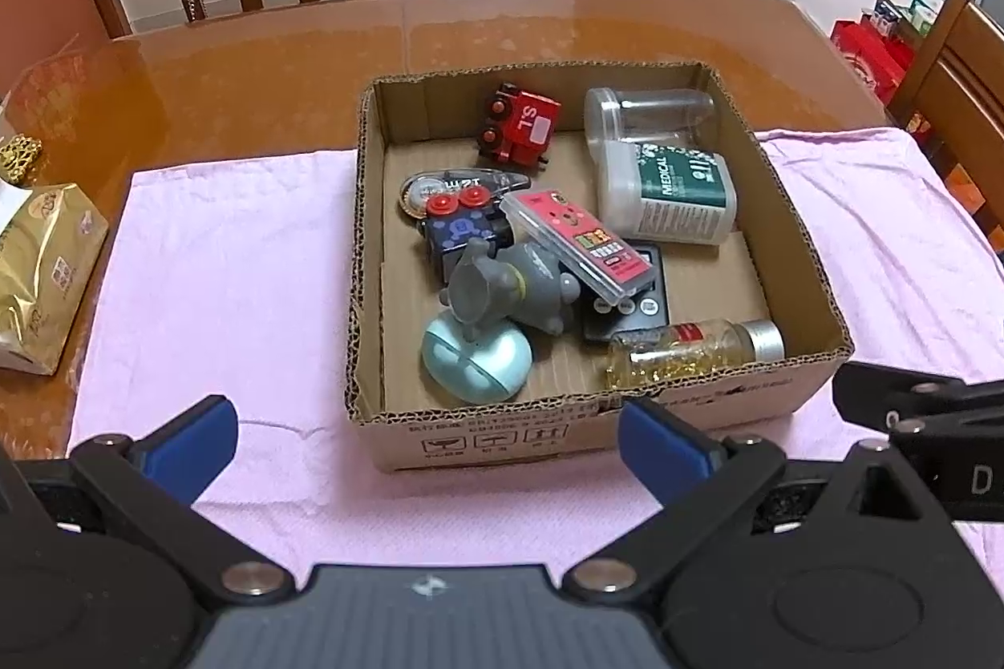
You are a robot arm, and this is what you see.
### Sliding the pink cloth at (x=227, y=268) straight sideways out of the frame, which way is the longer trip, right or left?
Right

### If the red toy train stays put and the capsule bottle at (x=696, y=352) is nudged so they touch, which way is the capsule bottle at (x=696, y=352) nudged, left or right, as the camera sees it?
Left

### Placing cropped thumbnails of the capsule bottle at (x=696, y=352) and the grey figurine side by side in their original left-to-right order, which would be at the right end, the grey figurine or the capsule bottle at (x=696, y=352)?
The capsule bottle

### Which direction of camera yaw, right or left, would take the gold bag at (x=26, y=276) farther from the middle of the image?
Right

